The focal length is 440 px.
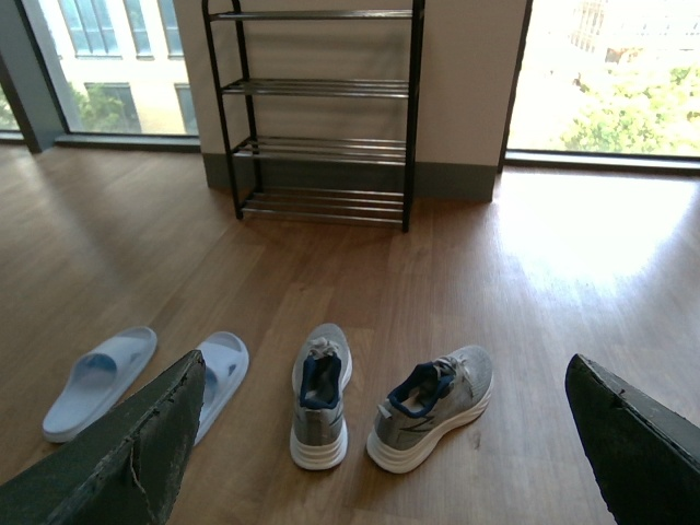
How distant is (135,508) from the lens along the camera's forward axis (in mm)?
72

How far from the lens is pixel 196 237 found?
1196 millimetres

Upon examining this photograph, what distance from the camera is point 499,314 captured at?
89.8 centimetres

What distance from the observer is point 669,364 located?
0.778 meters

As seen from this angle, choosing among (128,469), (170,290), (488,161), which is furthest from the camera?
(488,161)

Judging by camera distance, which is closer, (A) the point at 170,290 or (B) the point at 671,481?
(B) the point at 671,481

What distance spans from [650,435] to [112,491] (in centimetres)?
8.9

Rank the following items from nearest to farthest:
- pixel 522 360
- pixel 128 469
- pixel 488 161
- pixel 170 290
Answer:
pixel 128 469, pixel 522 360, pixel 170 290, pixel 488 161

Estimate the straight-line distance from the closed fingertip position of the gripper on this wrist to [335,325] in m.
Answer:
0.731

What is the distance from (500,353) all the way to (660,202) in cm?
91.5

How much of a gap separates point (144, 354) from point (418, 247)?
67.9 cm

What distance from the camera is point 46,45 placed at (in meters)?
1.783

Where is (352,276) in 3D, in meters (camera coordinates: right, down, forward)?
(0.006, 0.020, 1.027)

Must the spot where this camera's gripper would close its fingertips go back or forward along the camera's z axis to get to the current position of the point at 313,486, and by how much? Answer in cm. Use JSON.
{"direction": "forward", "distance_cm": 51.4}

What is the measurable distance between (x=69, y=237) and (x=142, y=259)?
0.928 feet

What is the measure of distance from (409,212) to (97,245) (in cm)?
86.5

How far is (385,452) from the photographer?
0.622 m

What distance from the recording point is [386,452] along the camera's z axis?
0.621 metres

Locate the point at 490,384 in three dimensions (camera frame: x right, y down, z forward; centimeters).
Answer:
(23.1, 19.2, 71.4)

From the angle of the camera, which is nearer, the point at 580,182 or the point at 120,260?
the point at 120,260

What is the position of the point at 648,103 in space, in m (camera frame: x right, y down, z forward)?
(1.073, -0.592, 1.553)

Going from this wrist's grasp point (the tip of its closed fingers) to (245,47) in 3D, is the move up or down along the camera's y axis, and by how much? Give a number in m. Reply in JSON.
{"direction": "up", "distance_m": 0.625}

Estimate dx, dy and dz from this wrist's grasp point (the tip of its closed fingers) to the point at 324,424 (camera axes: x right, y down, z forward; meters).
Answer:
(-0.044, 0.198, 0.510)

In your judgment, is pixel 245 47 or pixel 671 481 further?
pixel 245 47

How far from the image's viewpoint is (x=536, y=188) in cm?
141.6

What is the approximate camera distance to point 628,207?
129.9 centimetres

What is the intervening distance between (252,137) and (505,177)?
85.8 centimetres
